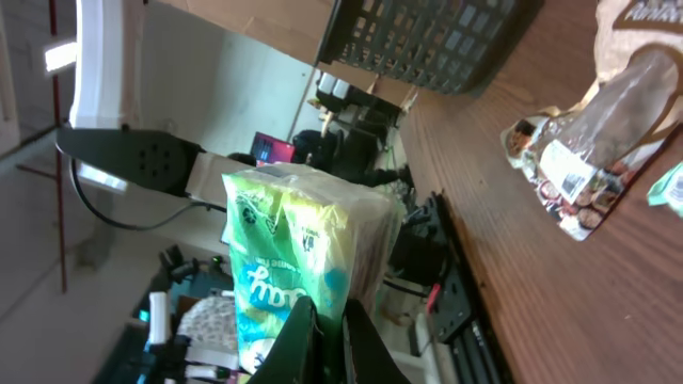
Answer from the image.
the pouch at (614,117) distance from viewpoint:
10.5 inches
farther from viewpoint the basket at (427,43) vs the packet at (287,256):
the basket
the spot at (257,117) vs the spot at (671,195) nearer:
the spot at (671,195)
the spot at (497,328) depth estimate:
14.2 inches
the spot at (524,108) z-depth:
18.1 inches
